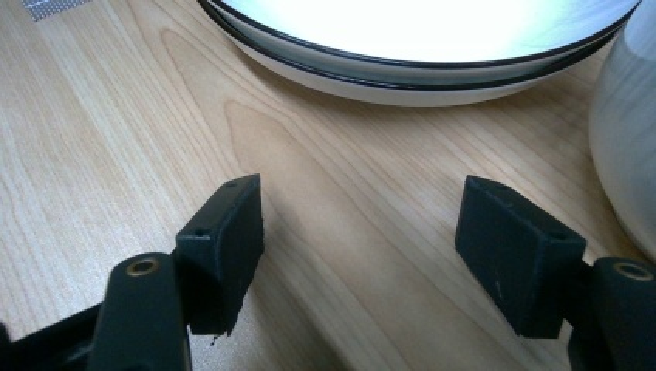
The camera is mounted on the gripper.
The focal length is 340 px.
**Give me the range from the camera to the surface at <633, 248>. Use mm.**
104 millimeters

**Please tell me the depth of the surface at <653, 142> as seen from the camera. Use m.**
0.070 meters

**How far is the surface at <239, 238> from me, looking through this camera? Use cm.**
7.5 centimeters

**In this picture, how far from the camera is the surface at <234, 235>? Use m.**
0.073 meters

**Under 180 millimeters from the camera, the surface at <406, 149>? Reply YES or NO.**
YES

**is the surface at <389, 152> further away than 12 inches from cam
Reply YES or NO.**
NO

